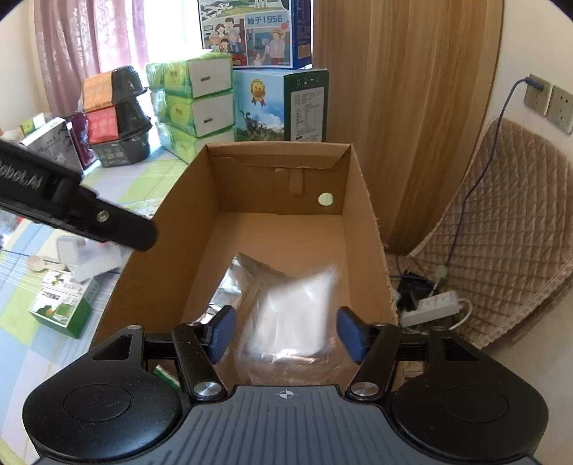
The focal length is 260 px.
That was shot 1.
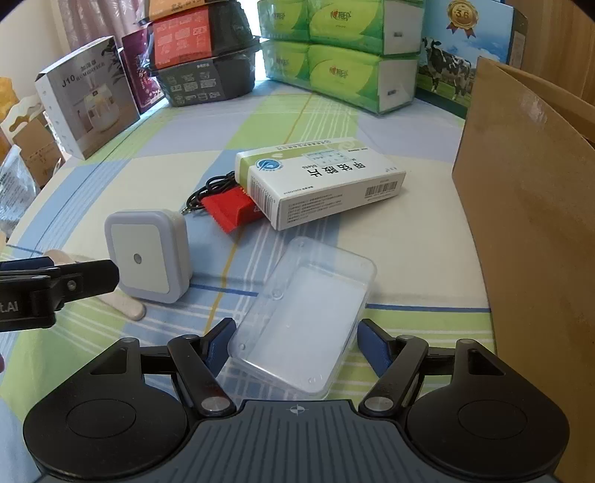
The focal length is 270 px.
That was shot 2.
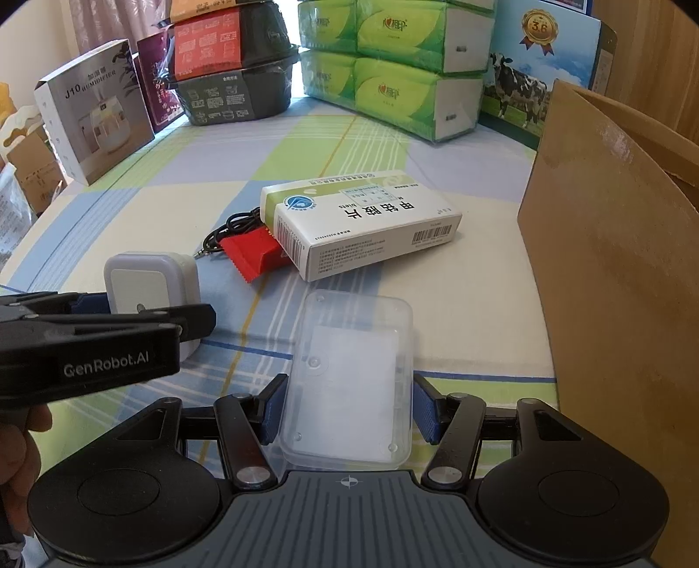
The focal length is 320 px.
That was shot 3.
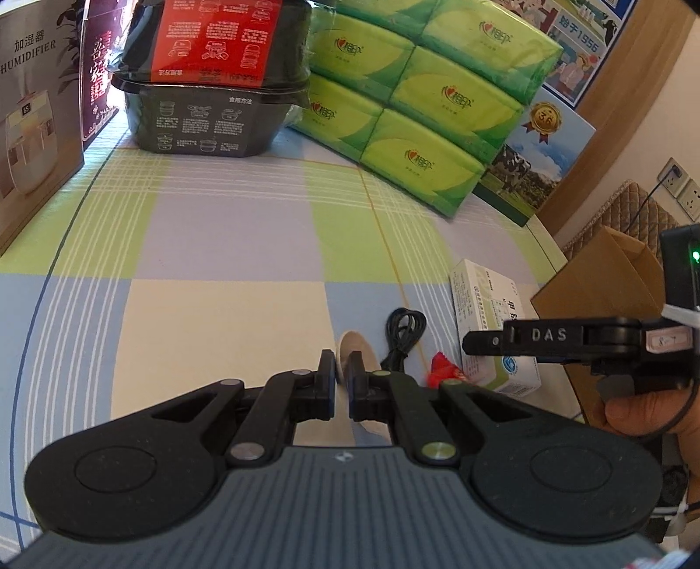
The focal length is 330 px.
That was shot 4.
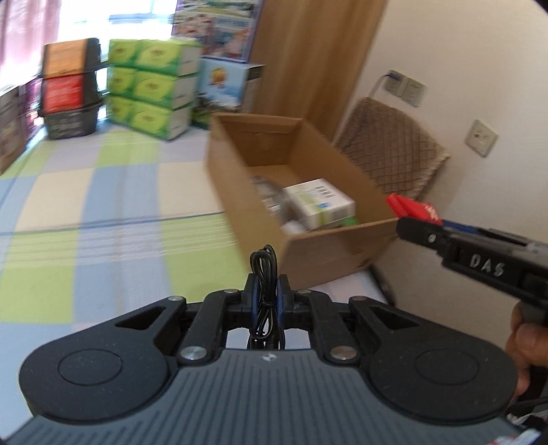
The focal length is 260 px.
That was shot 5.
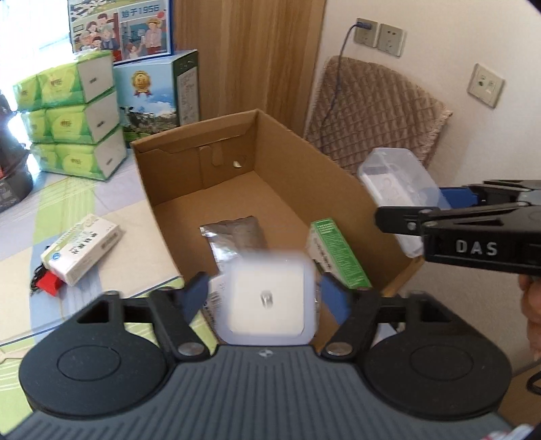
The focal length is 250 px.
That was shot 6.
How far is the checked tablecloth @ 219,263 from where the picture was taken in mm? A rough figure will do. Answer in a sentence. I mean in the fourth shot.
The distance between the lens and the checked tablecloth @ 219,263 is 227 millimetres.
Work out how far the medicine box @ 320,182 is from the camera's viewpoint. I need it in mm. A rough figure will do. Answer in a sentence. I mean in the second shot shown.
The distance from the camera to the medicine box @ 320,182 comes out to 179 millimetres.
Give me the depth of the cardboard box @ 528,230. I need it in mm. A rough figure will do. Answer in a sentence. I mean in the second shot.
The depth of the cardboard box @ 528,230 is 112 millimetres.
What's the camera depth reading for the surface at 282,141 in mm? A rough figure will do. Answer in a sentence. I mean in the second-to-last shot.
The z-distance from the camera to the surface at 282,141 is 568 millimetres.
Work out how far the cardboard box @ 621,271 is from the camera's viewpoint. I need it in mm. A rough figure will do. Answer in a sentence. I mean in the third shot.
The cardboard box @ 621,271 sits 103 millimetres from the camera.
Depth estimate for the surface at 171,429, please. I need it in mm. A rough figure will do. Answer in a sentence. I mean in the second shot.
From the lens, the surface at 171,429 is about 45 millimetres away.
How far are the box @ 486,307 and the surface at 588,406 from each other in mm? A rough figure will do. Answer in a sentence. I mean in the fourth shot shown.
The box @ 486,307 and the surface at 588,406 sit about 176 millimetres from each other.
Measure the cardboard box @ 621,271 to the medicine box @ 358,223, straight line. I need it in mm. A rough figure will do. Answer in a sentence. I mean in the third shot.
Between the cardboard box @ 621,271 and the medicine box @ 358,223, the distance is 139 millimetres.
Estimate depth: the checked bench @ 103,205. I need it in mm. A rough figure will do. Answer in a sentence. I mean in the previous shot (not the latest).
From the lens, the checked bench @ 103,205 is about 383 millimetres away.
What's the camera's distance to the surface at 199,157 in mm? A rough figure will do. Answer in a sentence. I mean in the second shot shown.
The depth at the surface at 199,157 is 293 millimetres.
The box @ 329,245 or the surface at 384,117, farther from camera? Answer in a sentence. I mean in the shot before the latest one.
Looking at the box @ 329,245 and the surface at 384,117, the one further back is the surface at 384,117.
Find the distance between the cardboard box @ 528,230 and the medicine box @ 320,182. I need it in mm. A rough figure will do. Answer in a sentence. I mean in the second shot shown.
The actual distance between the cardboard box @ 528,230 and the medicine box @ 320,182 is close to 134 millimetres.
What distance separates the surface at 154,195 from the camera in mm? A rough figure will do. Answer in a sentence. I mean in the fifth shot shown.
The depth at the surface at 154,195 is 439 millimetres.
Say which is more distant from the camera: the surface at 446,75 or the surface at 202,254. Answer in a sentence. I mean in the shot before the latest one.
Seen from the camera, of the surface at 446,75 and the surface at 202,254 the further one is the surface at 446,75.
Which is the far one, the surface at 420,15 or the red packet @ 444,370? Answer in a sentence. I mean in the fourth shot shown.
Checking the surface at 420,15 against the red packet @ 444,370, the farther from the camera turns out to be the surface at 420,15.
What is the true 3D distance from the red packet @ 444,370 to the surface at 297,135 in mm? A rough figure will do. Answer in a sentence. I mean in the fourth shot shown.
Measured point to point, the red packet @ 444,370 and the surface at 297,135 are 330 millimetres apart.
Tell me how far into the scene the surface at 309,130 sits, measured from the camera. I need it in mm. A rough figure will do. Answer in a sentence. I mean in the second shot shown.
The image puts the surface at 309,130 at a depth of 306 millimetres.
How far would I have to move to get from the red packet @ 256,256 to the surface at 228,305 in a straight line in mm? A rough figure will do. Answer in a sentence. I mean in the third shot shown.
Going straight from the red packet @ 256,256 to the surface at 228,305 covers 38 millimetres.
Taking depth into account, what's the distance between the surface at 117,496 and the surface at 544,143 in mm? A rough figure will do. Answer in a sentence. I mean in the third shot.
The distance from the surface at 117,496 to the surface at 544,143 is 271 millimetres.
